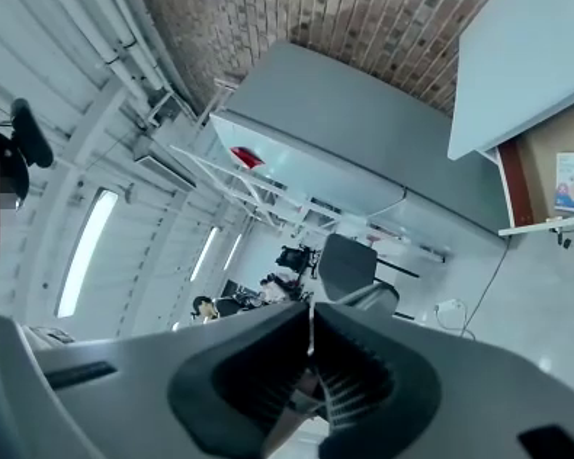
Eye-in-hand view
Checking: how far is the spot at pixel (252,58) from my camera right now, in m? 1.131 meters.
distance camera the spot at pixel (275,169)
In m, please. 1.080 meters.
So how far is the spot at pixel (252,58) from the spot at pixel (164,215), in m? 2.843 meters.
